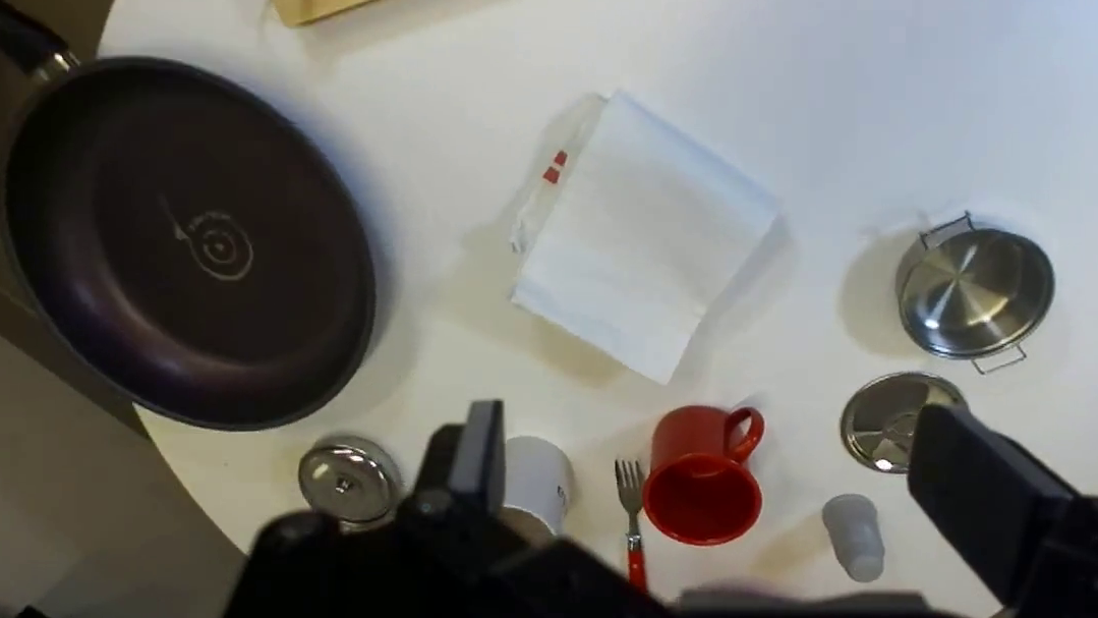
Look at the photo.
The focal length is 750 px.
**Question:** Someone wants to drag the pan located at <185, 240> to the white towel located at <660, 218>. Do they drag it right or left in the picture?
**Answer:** right

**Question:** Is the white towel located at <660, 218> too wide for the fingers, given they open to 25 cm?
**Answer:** no

